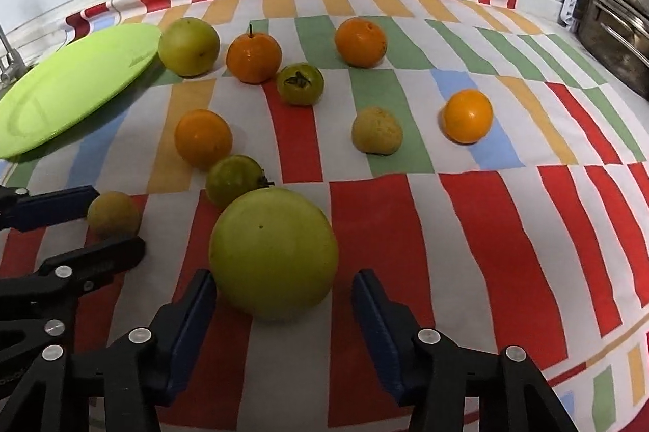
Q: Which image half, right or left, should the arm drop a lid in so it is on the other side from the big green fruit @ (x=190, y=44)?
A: right
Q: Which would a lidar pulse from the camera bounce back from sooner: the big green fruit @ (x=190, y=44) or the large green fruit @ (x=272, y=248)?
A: the large green fruit
